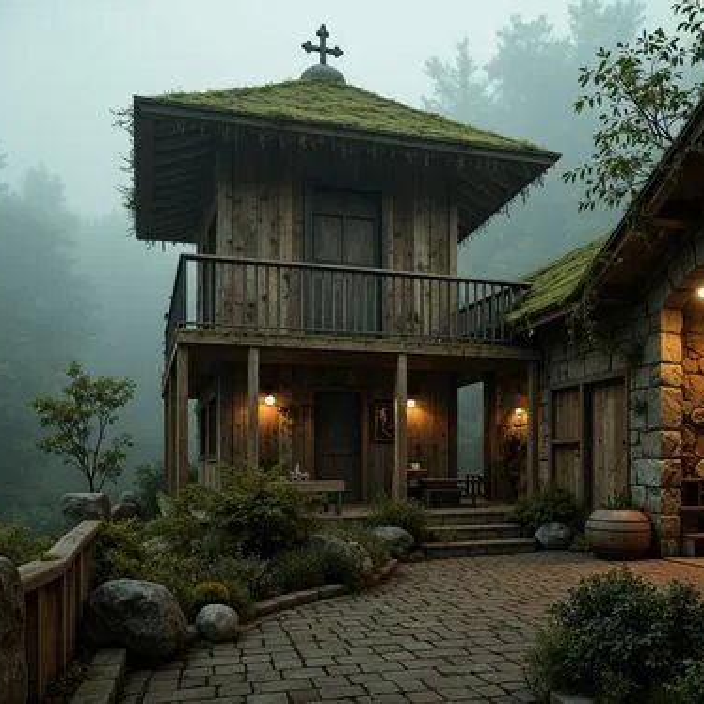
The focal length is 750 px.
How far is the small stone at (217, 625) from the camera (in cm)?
565.2
